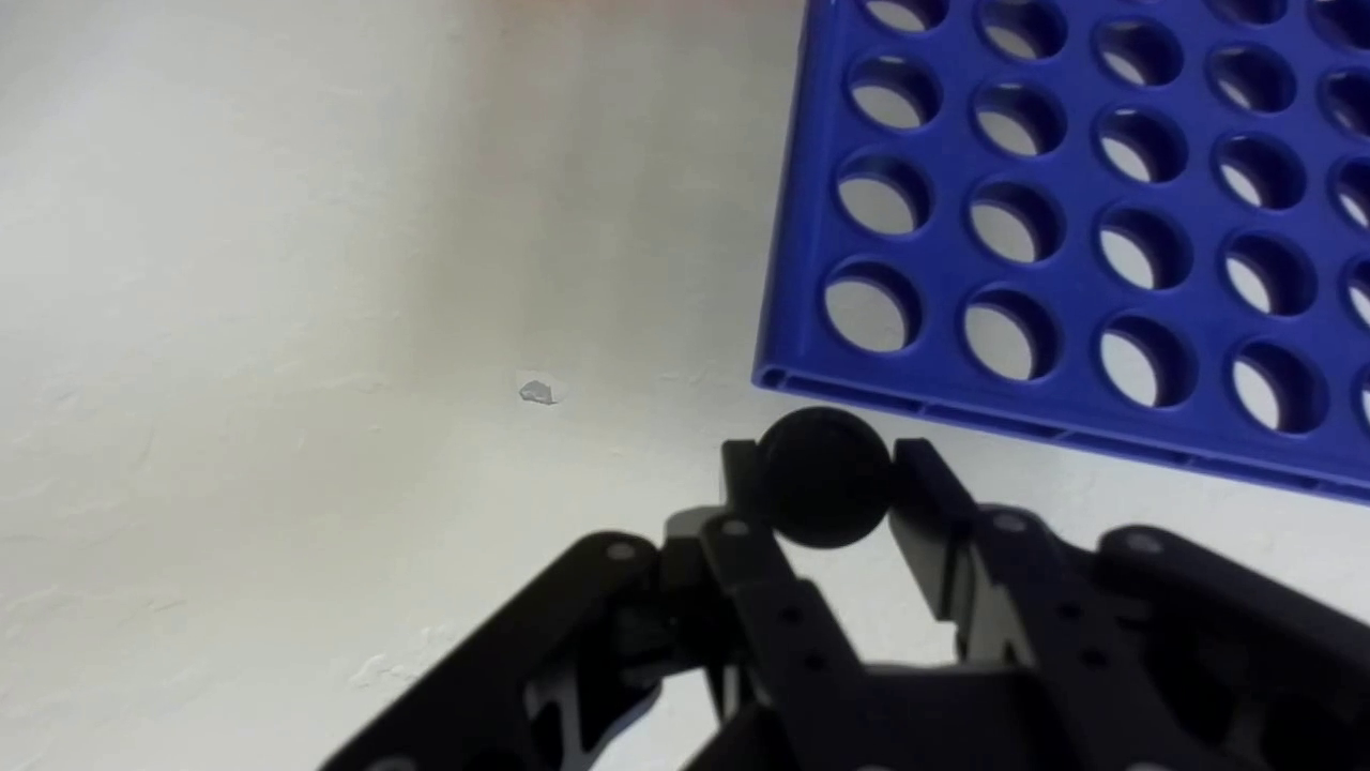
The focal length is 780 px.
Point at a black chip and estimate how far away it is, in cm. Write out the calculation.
Pixel: (824, 479)
Edges: (824, 407), (824, 548)
Size in the image = 548 − 407 = 141 px
True size ≈ 3.0 cm
Depth = focal length × true size / size in the image = 780 × 3.0 / 141 = 16.6 cm
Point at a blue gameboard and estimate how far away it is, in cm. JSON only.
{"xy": [1072, 291], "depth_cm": 19.5}
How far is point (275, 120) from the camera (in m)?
0.31
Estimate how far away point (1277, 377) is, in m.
0.20
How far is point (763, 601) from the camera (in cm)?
10.0
